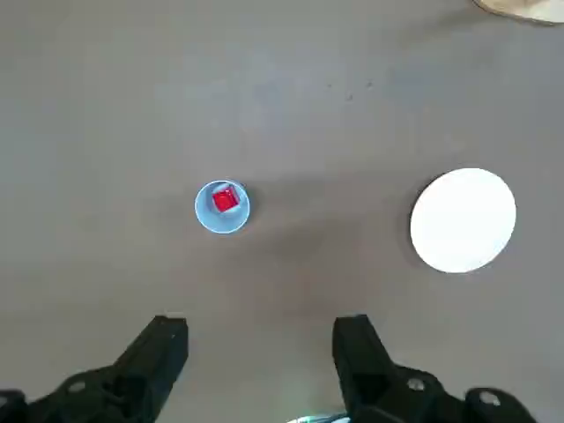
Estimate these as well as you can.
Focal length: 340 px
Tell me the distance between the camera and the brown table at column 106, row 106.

0.515 m

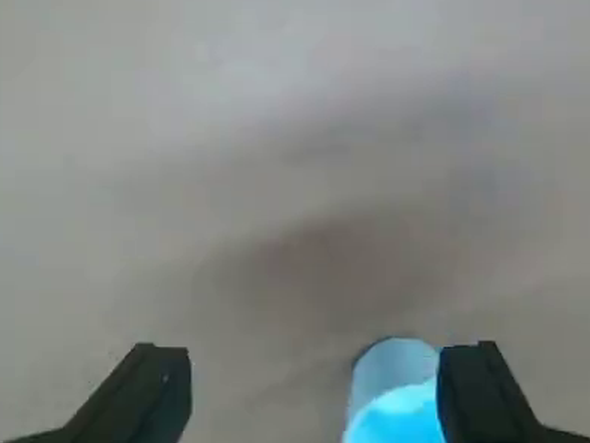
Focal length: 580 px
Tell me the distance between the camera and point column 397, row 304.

0.368 m

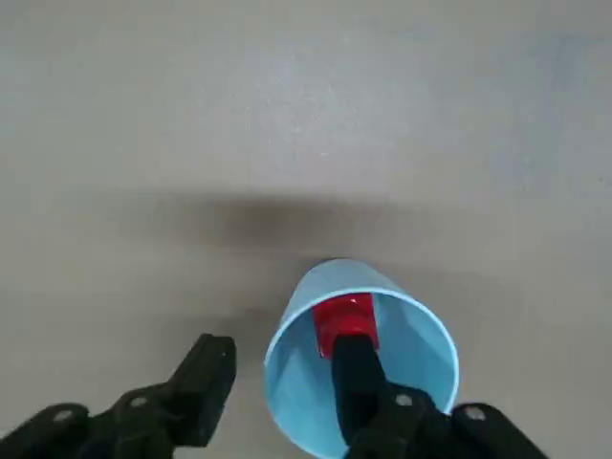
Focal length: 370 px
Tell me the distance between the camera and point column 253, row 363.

0.229 m

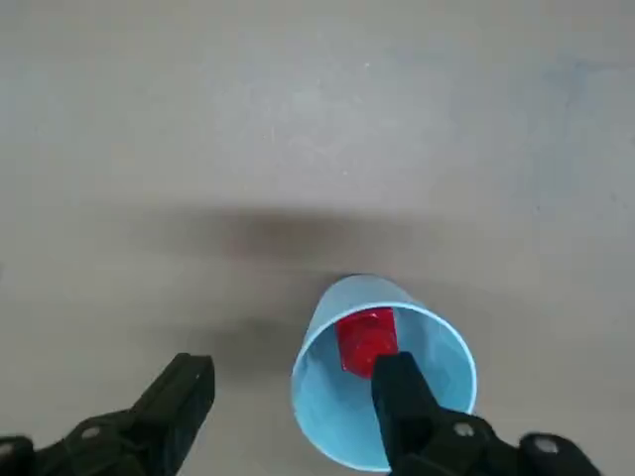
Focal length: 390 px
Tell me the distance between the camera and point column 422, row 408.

0.103 m

